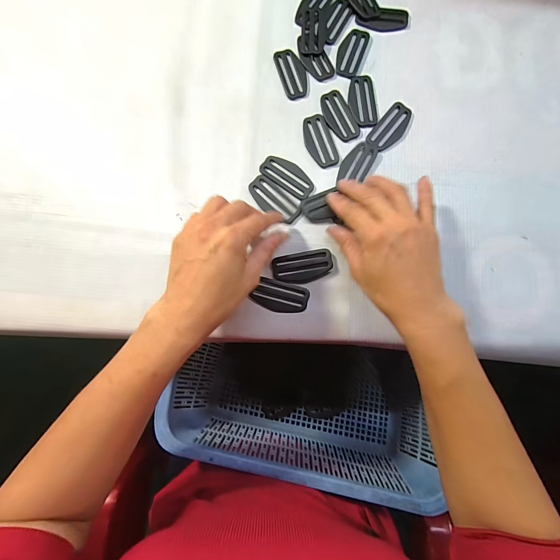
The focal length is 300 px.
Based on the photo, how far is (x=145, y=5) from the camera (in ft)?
1.13

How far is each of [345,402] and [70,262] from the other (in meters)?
0.40

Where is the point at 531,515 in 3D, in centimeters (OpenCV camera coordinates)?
(18.7, 17.5, 22.2)

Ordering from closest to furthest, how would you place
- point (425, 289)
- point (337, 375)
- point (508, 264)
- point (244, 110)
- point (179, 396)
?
1. point (425, 289)
2. point (508, 264)
3. point (244, 110)
4. point (179, 396)
5. point (337, 375)

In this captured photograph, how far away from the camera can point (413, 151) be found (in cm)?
31.9

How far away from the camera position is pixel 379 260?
0.769 ft

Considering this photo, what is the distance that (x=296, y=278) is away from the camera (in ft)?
0.98

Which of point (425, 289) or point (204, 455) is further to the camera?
point (204, 455)

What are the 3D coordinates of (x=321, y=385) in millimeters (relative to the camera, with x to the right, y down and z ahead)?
(63, 161, 453)

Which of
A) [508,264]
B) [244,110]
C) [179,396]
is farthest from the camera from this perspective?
[179,396]

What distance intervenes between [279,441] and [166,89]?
1.479 ft

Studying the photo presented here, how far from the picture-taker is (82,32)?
0.34 m

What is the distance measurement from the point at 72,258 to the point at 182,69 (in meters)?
0.24

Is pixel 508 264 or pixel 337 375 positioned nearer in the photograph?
pixel 508 264

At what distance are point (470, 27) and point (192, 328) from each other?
1.470 feet

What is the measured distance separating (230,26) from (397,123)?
0.22 m

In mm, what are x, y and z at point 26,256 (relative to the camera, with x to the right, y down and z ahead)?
(-257, -24, 302)

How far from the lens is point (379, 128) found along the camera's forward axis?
322 millimetres

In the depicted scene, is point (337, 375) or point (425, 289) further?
point (337, 375)

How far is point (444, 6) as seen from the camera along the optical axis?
13.57 inches

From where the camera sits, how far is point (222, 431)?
398 millimetres

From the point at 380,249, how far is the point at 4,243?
1.206 ft

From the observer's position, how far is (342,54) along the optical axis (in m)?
0.34
